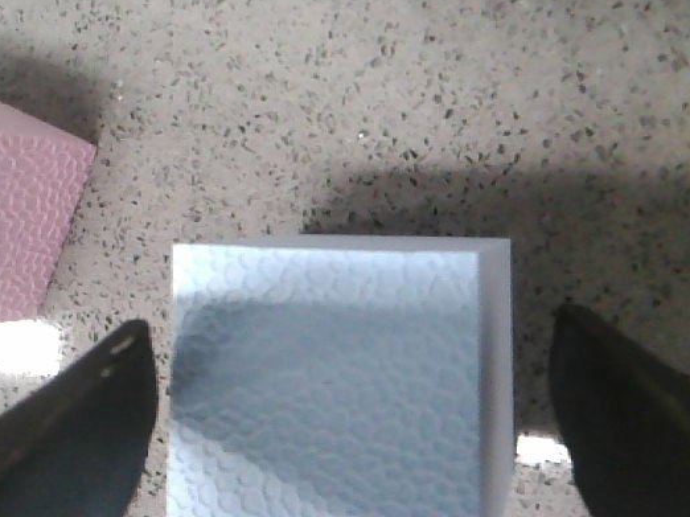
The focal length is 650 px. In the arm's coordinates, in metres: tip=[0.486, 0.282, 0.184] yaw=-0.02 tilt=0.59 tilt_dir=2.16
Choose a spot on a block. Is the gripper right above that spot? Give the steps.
Block: at (7, 173)
Going straight down, the gripper lands at: (365, 363)
Offset right in the picture ≈ -0.109 m
Offset up in the picture ≈ 0.045 m
Picture right, in the arm's axes = (cos(yaw), sin(yaw)) = (cos(-0.02), sin(-0.02)) = (1.000, -0.020)
Picture up, in the arm's axes = (-sin(yaw), cos(yaw)) = (0.020, 1.000)
Move = offset right · picture right + offset up · picture up = -0.109 · (1.000, -0.020) + 0.045 · (0.020, 1.000) = (-0.108, 0.047) m
New position = tip + move = (0.486, 0.282) + (-0.108, 0.047) = (0.378, 0.329) m
Distance to move = √((-0.108)² + 0.047²) = 0.118 m
Lined up (within 0.02 m)? 0.118 ≥ 0.02, so no
